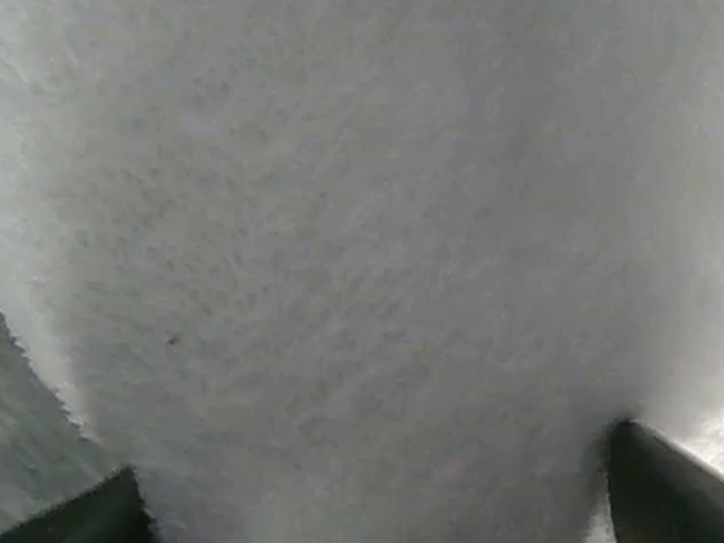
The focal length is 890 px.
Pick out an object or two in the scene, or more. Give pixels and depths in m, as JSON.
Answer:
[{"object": "white fleecy cloth", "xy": [434, 123], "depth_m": 0.110}]

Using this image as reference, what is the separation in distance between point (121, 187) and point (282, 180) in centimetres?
1.8

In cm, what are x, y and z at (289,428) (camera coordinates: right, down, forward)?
(-0.9, 2.0, 11.4)

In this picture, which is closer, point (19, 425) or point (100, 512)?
point (100, 512)

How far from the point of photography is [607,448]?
0.434ft

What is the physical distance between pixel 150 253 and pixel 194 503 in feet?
0.12

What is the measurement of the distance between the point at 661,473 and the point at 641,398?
22 millimetres

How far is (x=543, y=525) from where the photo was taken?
131 mm

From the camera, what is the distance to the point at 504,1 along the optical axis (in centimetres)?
11.0

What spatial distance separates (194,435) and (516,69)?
62 millimetres

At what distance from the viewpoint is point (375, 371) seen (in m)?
0.11

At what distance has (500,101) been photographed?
11.2cm

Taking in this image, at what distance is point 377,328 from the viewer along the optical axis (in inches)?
4.45

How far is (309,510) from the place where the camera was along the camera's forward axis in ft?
0.38

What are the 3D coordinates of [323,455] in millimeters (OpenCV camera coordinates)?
(-5, 24, 116)

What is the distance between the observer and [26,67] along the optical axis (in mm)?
100

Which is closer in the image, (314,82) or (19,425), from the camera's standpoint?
(314,82)
